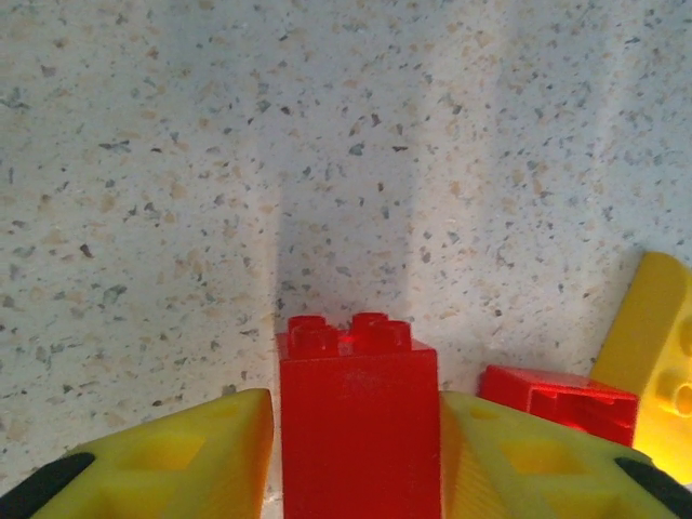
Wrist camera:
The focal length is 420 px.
In the photo, does the yellow lego seen at (644, 357) lie right or left of the red lego seen at (359, 386)?
Right
Is 0.01 m forward too far, in the sense that the gripper's fingertips would go past the yellow lego seen at (644, 357)?
No
